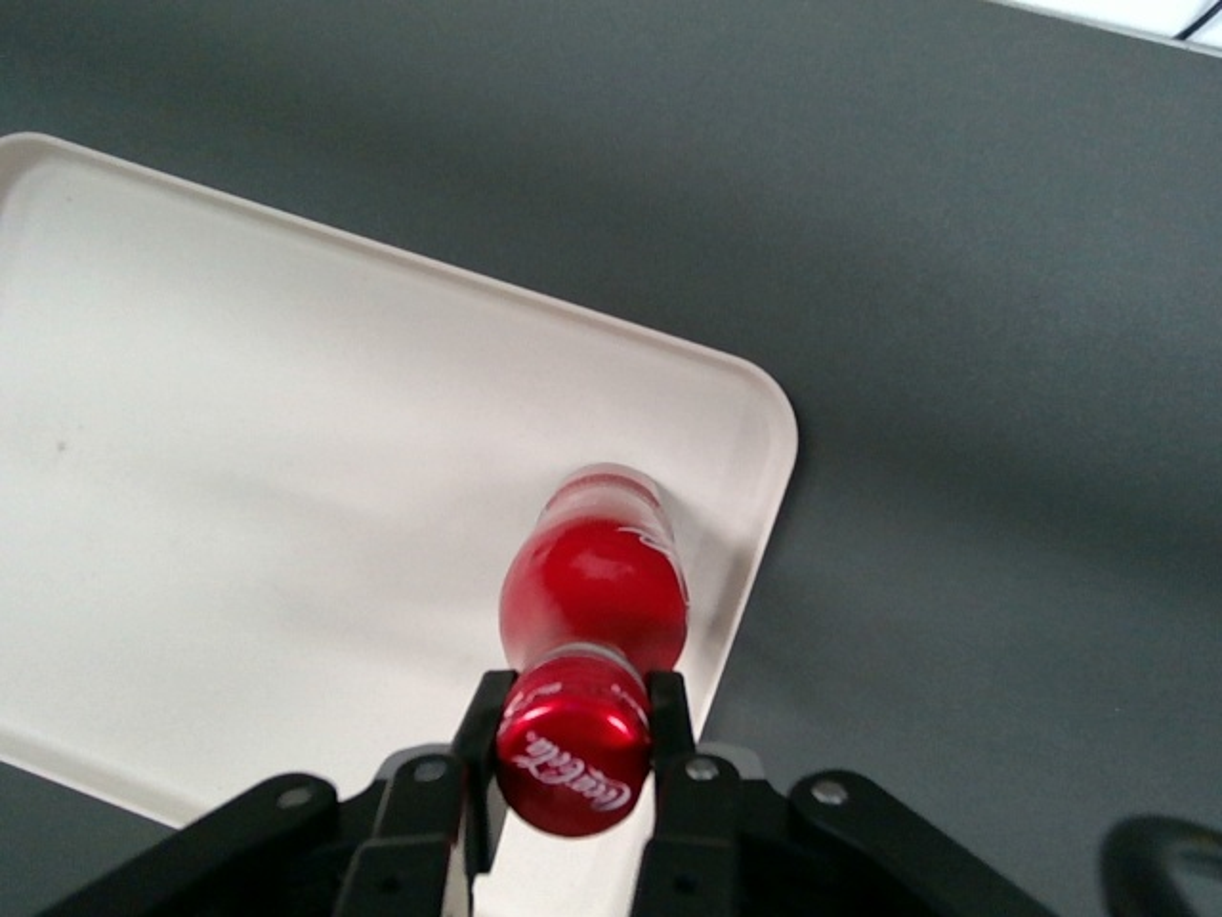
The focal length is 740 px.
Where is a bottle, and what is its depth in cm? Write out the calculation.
Location: (596, 591)
Opposite edges: (505, 648), (681, 652)
Span in the image = √((681 - 505)² + (652 - 648)²) = 176 px
True span ≈ 4.3 cm
Depth = focal length × true span / span in the image = 740 × 4.3 / 176 = 18.1 cm
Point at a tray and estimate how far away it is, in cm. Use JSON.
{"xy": [291, 434], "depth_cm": 32.2}
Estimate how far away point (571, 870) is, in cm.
31.3
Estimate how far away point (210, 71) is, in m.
0.32
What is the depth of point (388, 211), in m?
0.32
